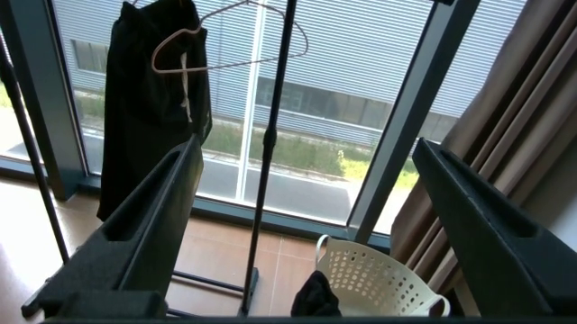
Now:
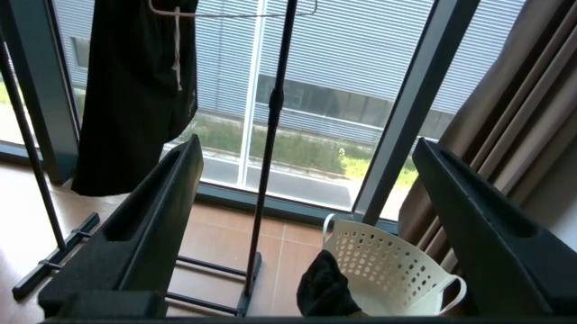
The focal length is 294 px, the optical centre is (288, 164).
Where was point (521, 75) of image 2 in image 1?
[520, 78]
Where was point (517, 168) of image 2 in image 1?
[515, 171]
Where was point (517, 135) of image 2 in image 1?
[516, 138]
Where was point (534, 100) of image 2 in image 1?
[532, 103]
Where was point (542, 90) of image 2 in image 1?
[540, 93]
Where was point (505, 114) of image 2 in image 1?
[504, 117]
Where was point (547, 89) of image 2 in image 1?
[546, 93]
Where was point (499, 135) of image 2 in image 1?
[497, 138]
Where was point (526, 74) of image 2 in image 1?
[525, 77]
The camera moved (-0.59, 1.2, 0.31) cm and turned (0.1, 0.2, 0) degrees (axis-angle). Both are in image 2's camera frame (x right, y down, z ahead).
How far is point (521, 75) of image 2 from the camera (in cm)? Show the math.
In image 1: (520, 78)
Lens distortion: small
Without the rotation = (520, 78) rotated by (-0.1, -0.2, 0) degrees = (518, 79)
Parallax in y = 79 - 75 = 4 px, too small to triangulate
Depth by eye ≈ 87.5 cm
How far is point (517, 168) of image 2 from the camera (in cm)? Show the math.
In image 1: (515, 171)
Lens distortion: small
Without the rotation = (515, 171) rotated by (-0.1, -0.2, 0) degrees = (513, 171)
Parallax in x = 513 - 517 = -4 px, too small to triangulate
Depth by eye ≈ 87.9 cm
